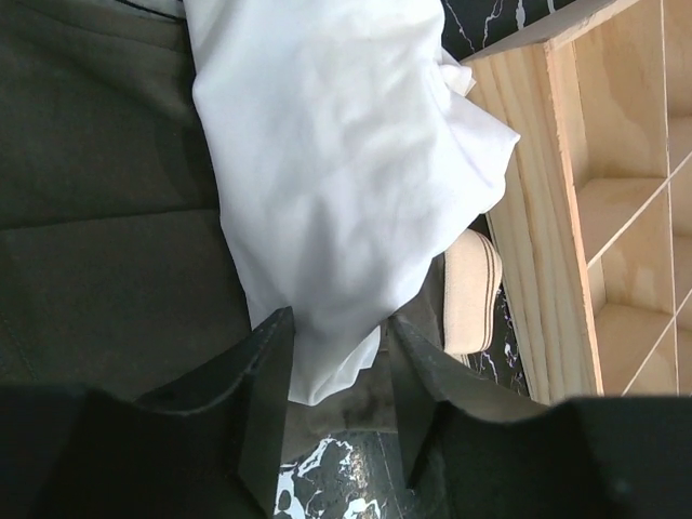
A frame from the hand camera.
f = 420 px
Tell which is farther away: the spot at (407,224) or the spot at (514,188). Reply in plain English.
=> In this photo, of the spot at (407,224) and the spot at (514,188), the more distant one is the spot at (514,188).
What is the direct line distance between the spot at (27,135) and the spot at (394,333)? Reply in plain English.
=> A string stretched from the spot at (27,135) to the spot at (394,333) would measure 11.1cm.
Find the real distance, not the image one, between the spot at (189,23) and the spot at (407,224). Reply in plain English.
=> The distance of the spot at (189,23) from the spot at (407,224) is about 8.6cm.
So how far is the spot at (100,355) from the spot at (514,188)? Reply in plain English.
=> Measured in 3D, the distance from the spot at (100,355) to the spot at (514,188) is 19.0cm.
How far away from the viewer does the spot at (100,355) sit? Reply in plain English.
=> Measured from the camera, the spot at (100,355) is 12.1cm away.
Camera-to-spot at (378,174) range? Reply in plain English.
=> From the viewpoint of this photo, the spot at (378,174) is 13.4cm away.
